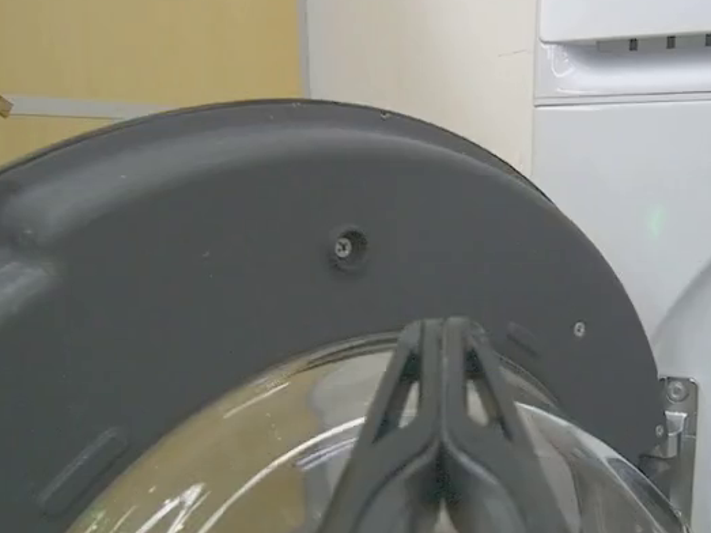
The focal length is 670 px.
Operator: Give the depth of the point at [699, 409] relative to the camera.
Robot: 16.3 inches
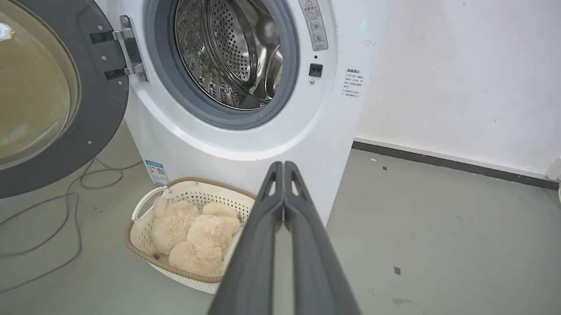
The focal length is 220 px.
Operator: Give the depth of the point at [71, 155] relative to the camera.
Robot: 18.1 inches
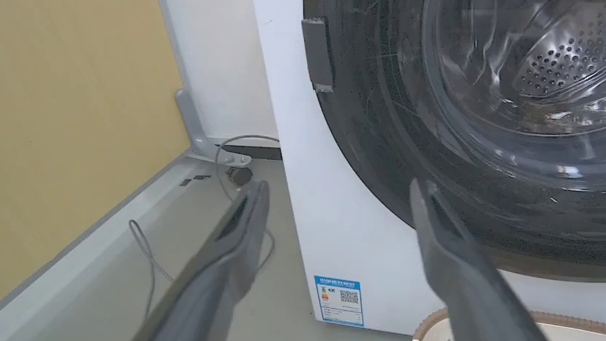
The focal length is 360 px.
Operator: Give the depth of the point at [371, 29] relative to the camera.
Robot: 11.6 inches
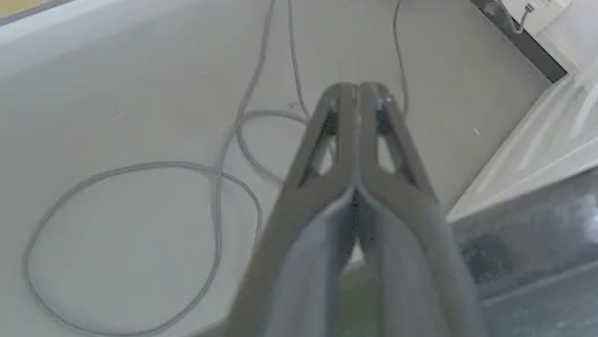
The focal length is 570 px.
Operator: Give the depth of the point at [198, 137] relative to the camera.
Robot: 32.0 inches
